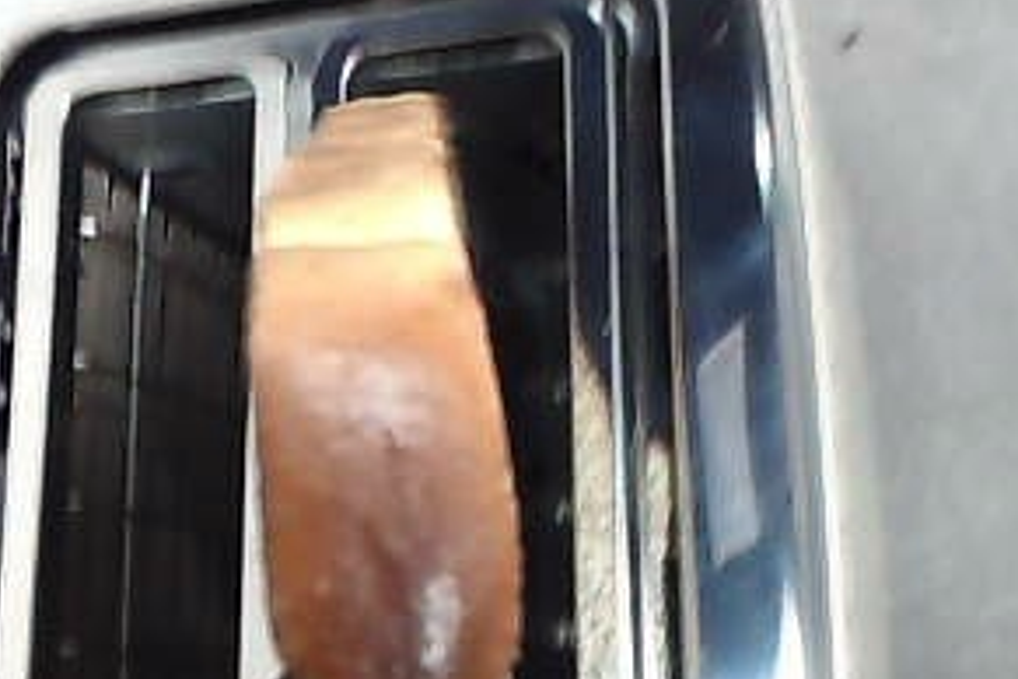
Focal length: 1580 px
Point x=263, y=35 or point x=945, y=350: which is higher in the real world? point x=263, y=35
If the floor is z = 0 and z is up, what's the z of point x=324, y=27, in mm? 178 mm
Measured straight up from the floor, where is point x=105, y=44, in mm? 178 mm
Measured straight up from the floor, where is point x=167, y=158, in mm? 163 mm
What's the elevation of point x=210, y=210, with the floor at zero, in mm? 151 mm
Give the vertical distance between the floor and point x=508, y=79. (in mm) 179 mm
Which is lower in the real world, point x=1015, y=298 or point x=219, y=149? point x=1015, y=298
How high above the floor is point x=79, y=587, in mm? 171 mm
